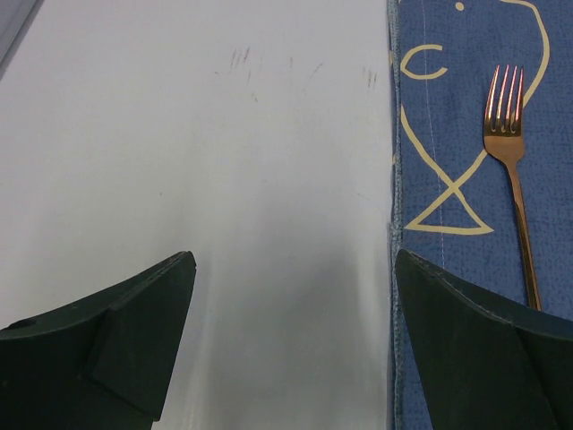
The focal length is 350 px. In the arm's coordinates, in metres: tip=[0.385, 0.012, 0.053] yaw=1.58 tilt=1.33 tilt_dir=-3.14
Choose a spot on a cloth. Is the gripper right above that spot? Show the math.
Cloth: pixel (454, 219)
Where the gripper would land: (294, 282)
Offset right in the image ≈ 0.086 m
Offset up in the image ≈ 0.032 m
Image right, in the arm's axes = (cos(yaw), sin(yaw)) = (cos(1.58), sin(1.58)) = (-0.009, 1.000)
Image up, in the arm's axes = (-sin(yaw), cos(yaw)) = (-1.000, -0.009)
Move = offset right × image right + offset up × image up = 0.086 × (-0.009, 1.000) + 0.032 × (-1.000, -0.009) = (-0.033, 0.086) m
Target = tip + move = (0.385, 0.012) + (-0.033, 0.086) = (0.352, 0.098) m
Length of the move = √((-0.033)² + 0.086²) = 0.092 m
Lined up (within 0.02 m)? 0.092 ≥ 0.02, so no
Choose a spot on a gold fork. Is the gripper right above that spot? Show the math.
Gold fork: pixel (502, 136)
Where the gripper would land: (294, 282)
Offset right in the image ≈ 0.125 m
Offset up in the image ≈ 0.086 m
Image right, in the arm's axes = (cos(yaw), sin(yaw)) = (cos(1.58), sin(1.58)) = (-0.009, 1.000)
Image up, in the arm's axes = (-sin(yaw), cos(yaw)) = (-1.000, -0.009)
Move = offset right × image right + offset up × image up = 0.125 × (-0.009, 1.000) + 0.086 × (-1.000, -0.009) = (-0.087, 0.124) m
Target = tip + move = (0.385, 0.012) + (-0.087, 0.124) = (0.298, 0.136) m
Length of the move = √((-0.087)² + 0.124²) = 0.151 m
Lined up (within 0.02 m)? 0.151 ≥ 0.02, so no
